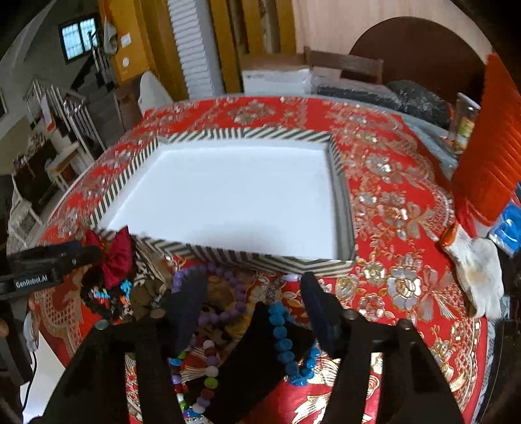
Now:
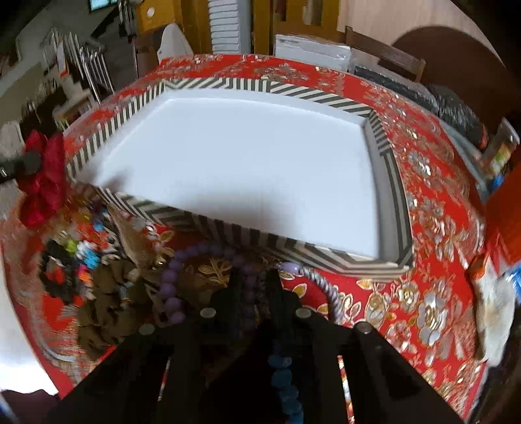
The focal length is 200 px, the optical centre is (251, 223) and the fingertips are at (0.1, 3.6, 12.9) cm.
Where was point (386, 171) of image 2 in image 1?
[340, 188]
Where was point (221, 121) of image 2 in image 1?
[209, 169]
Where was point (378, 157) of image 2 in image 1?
[336, 176]
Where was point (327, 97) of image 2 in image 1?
[292, 133]
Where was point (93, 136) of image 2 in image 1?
[106, 191]
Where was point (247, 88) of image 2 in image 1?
[225, 137]
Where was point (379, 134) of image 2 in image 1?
[336, 157]
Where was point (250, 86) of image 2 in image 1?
[228, 135]
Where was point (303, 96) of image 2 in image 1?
[272, 136]
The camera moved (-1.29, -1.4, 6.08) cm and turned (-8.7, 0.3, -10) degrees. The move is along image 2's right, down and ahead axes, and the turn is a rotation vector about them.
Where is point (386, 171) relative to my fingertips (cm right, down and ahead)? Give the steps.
Match in image 1: (340, 188)
Lens distortion: too large to triangulate
Depth ≈ 15.9 cm
Right of the camera ≈ 13.2 cm
Down from the camera ≈ -5.1 cm
From the fingertips = (right, down, depth) - fingertips = (13.2, -5.1, 15.9) - (0.1, 3.6, 12.9) = (13.1, -8.7, 3.0) cm
If I closed now, would that point be between the fingertips? no
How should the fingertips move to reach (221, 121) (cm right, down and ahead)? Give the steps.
Match in image 1: (209, 169)
Lens distortion: too large to triangulate
Depth ≈ 22.5 cm
Right of the camera ≈ -3.7 cm
Down from the camera ≈ -12.8 cm
From the fingertips = (right, down, depth) - fingertips = (-3.7, -12.8, 22.5) - (0.1, 3.6, 12.9) = (-3.8, -16.4, 9.6) cm
If I closed now, would that point be between the fingertips? no
